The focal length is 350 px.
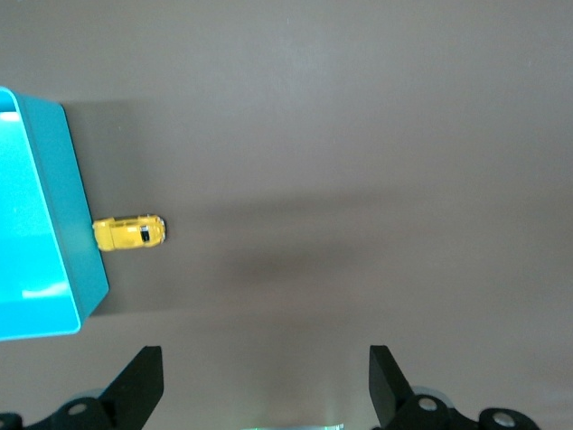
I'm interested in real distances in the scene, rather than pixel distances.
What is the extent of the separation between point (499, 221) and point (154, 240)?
532mm

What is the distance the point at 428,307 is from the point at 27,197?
2.182ft

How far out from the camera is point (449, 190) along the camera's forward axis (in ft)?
1.740

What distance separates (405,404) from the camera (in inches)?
4.21

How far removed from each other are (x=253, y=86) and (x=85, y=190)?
0.988 ft

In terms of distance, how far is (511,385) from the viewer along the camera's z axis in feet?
2.041

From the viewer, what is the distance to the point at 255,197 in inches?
21.07

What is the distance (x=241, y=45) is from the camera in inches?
18.91

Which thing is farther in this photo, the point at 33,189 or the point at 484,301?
the point at 484,301

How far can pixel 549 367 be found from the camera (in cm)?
61.2

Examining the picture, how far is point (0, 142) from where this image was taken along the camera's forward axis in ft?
1.694

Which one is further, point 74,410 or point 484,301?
point 484,301

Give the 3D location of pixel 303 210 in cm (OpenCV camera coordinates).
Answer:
(2.6, -0.8, 54.0)

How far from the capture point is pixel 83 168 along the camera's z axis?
0.527 meters

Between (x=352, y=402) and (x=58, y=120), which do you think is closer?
(x=58, y=120)

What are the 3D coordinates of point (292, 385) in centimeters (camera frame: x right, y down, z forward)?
(1.1, 30.7, 62.5)

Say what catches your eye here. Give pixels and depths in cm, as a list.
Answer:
- car (130, 233): 52.1 cm

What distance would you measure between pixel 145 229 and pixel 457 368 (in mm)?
579
